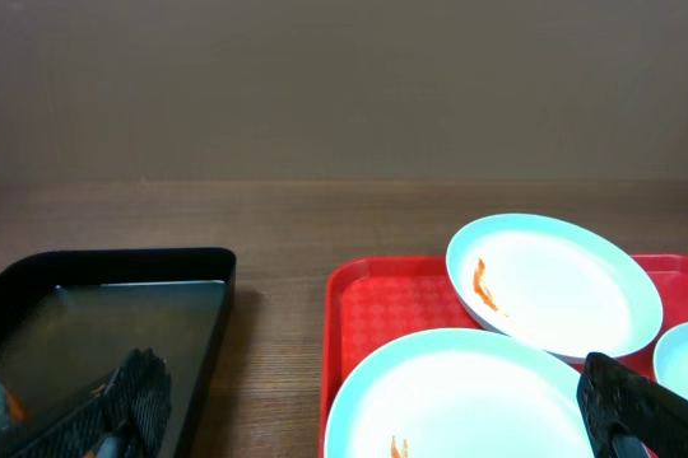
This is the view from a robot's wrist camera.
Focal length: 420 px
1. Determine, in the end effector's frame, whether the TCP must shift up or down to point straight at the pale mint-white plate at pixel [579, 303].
Down
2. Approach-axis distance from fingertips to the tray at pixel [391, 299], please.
Around 241 millimetres
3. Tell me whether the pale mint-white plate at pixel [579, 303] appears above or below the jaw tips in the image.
Above
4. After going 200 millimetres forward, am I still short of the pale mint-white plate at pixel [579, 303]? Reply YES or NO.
YES
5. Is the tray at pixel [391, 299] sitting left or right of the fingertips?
Right
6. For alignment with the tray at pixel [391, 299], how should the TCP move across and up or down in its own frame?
16 millimetres to the right; 151 millimetres down
